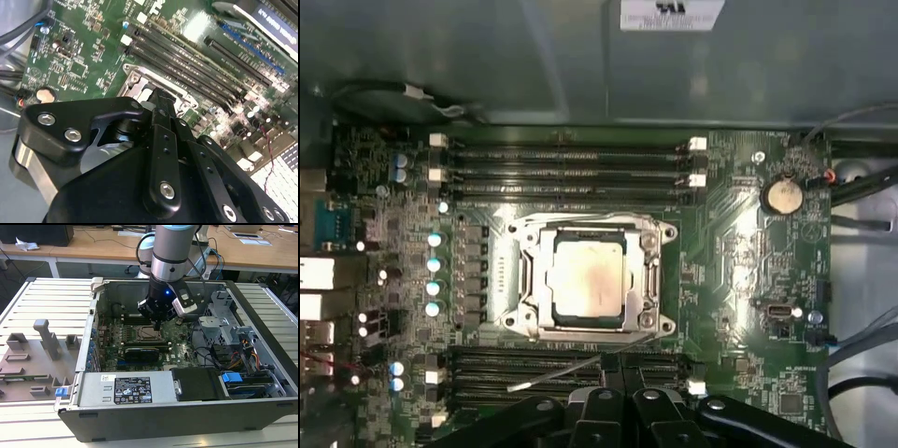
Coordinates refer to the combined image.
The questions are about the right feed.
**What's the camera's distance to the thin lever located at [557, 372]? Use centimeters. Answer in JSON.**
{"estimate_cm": 21.8}

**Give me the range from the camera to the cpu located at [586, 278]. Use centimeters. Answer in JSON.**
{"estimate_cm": 21.4}

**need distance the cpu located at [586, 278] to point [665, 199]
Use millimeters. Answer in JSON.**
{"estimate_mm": 66}

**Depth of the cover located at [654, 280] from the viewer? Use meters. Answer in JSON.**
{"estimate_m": 0.214}

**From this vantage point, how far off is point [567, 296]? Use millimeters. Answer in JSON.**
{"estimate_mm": 214}

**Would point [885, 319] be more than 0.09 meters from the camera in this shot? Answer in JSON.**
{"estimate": true}

